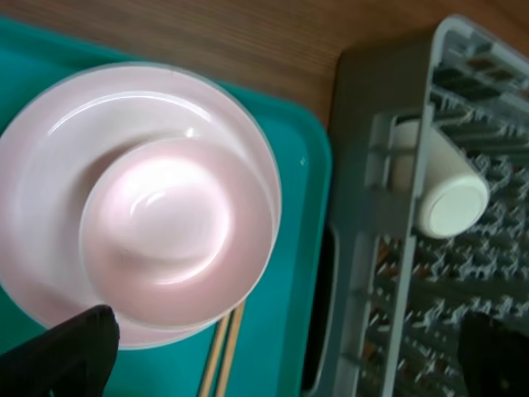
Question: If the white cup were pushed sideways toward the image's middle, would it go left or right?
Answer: Left.

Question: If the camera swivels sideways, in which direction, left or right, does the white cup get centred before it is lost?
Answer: Right.

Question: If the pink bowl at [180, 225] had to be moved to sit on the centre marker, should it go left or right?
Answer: Right.

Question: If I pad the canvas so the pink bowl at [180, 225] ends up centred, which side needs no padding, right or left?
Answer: Right.

